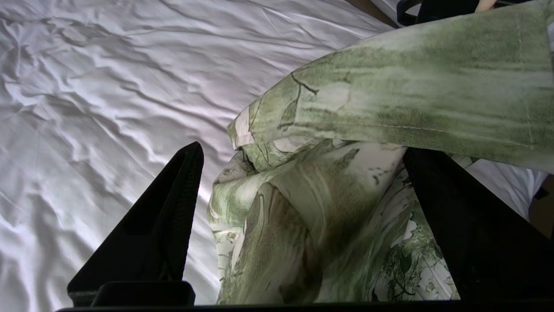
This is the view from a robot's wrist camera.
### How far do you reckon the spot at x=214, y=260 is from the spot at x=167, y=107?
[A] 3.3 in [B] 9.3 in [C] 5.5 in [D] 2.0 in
B

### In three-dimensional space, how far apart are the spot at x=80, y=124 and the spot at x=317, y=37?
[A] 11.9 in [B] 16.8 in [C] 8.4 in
B

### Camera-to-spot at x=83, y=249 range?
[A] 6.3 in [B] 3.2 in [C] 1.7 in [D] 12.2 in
D

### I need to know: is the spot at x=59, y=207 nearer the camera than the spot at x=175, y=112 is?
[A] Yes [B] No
A

